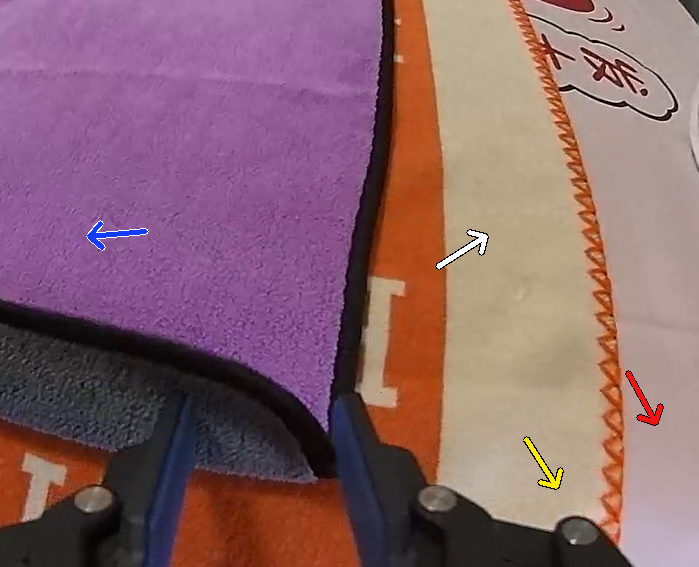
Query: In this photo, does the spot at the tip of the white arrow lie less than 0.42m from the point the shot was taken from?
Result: Yes.
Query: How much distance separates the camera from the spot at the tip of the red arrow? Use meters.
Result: 0.162
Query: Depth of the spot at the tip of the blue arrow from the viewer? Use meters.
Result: 0.161
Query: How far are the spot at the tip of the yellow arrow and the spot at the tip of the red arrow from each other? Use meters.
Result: 0.056
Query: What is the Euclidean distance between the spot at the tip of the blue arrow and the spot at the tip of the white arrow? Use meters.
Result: 0.151
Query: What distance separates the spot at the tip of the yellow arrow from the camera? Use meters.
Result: 0.146
